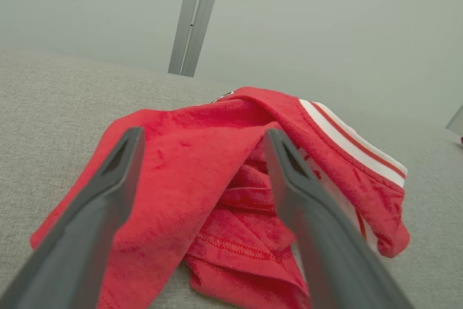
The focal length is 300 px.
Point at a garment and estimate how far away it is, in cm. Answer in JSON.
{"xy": [196, 180], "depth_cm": 18.8}
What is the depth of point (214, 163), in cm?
19.6
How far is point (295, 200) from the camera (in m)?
0.078
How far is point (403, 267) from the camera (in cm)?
25.7
